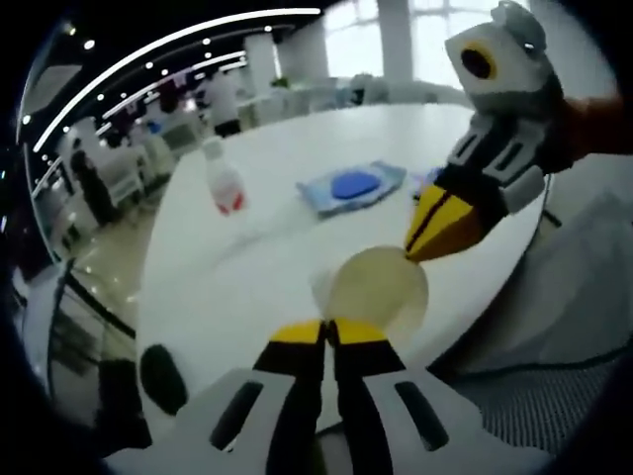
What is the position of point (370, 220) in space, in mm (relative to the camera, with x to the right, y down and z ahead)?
(78, -22, 356)

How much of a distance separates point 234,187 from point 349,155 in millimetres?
379

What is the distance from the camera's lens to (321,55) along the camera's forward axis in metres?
3.441

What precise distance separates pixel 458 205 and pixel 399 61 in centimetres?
344.4

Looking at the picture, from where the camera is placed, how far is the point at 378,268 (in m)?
0.120

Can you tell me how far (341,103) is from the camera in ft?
8.126

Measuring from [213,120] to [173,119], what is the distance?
0.608 metres

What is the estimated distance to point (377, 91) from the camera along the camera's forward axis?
6.330 ft

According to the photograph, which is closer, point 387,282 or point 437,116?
point 387,282

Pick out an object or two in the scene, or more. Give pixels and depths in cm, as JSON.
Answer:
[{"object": "table", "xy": [247, 287], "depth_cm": 27.5}]

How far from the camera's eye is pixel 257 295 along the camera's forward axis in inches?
10.41

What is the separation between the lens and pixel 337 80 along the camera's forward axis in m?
2.201

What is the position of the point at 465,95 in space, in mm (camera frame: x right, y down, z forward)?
(1688, -1654, 1694)

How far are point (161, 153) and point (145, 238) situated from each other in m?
1.789

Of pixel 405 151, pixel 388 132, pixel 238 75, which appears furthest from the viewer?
pixel 238 75

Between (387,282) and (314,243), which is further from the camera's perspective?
(314,243)

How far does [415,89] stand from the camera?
1.902m

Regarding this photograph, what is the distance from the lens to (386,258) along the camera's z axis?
0.121 meters
